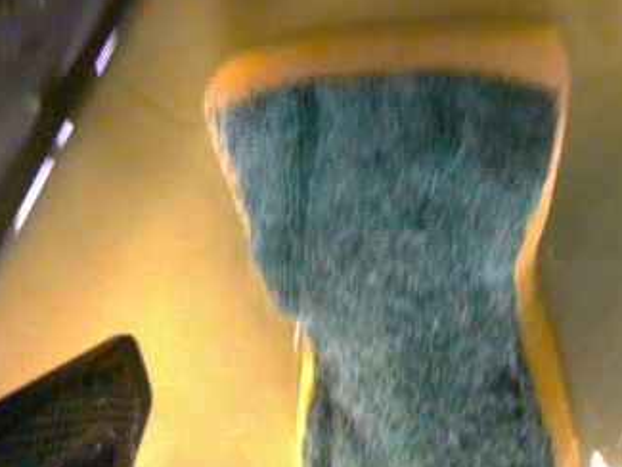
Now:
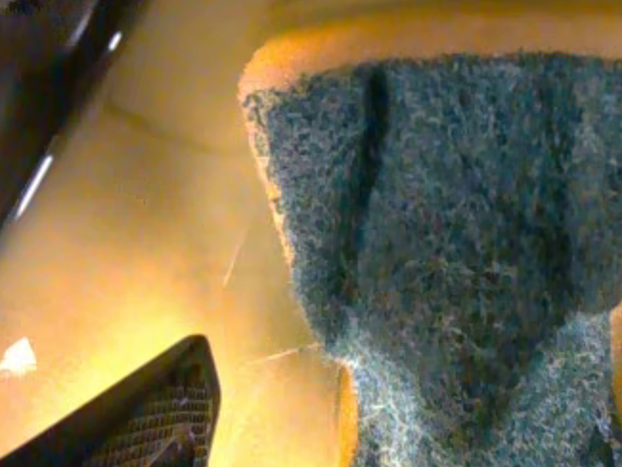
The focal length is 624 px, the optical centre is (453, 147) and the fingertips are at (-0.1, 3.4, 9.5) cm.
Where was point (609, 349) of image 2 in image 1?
[514, 300]
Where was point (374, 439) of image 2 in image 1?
[326, 382]
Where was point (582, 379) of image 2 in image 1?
[492, 326]
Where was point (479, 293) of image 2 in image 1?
[395, 255]
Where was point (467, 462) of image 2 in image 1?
[393, 389]
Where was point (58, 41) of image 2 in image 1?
[56, 64]
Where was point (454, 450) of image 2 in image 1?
[382, 381]
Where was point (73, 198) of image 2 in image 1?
[76, 185]
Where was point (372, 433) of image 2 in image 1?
[325, 377]
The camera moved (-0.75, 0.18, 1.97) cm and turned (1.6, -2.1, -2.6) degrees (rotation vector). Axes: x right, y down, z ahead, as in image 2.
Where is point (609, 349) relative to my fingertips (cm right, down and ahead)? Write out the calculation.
Same point in image 1: (514, 300)
Lens distortion: small
Corrected for the turn = (514, 300) rotated by (-1.6, 2.1, 2.6) degrees = (530, 322)
Disparity in x = 530 - 609 = -79 px
Pixels from centre = 530 - 453 = 77 px
Depth = (focal length * move right - pixels from centre * move ahead) / disparity = (624 * (-0.75) - 77 * 1.97) / (-79) = (-468 - 151.69) / (-79) = -619.69 / (-79) = 7.8 cm
Right of the camera = (x - centre x) * depth / focal length = (609 - 453) * 7.8 / 624 = 1.9 cm
Down from the camera = (y - centre y) * depth / focal length = (349 - 147) * 7.8 / 624 = 2.5 cm
From the fingertips = (right, down, depth) - fingertips = (1.9, 2.5, 7.8) - (-0.1, 3.4, 9.5) = (2.0, -0.9, -1.7) cm
Would closing now pinch that exact spot? maybe
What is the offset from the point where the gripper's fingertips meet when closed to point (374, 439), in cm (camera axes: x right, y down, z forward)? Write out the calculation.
Same point in image 1: (326, 382)
Lens distortion: small
Corrected for the turn = (326, 382) rotated by (-1.6, 2.1, 2.6) degrees = (337, 395)
Disparity in y = 395 - 439 = -44 px
Pixels from centre = 395 - 147 = 248 px
Depth = (focal length * move down - pixels from centre * move ahead) / disparity = (624 * 0.18 - 248 * 1.97) / (-44) = (112.32 - 488.56) / (-44) = -376.24 / (-44) = 8.6 cm
Right of the camera = (x - centre x) * depth / focal length = (374 - 453) * 8.6 / 624 = -1.1 cm
Down from the camera = (y - centre y) * depth / focal length = (439 - 147) * 8.6 / 624 = 4.0 cm
From the fingertips = (right, down, depth) - fingertips = (-1.1, 4.0, 8.6) - (-0.1, 3.4, 9.5) = (-1.0, 0.6, -0.9) cm
Would closing now pinch that exact spot? yes
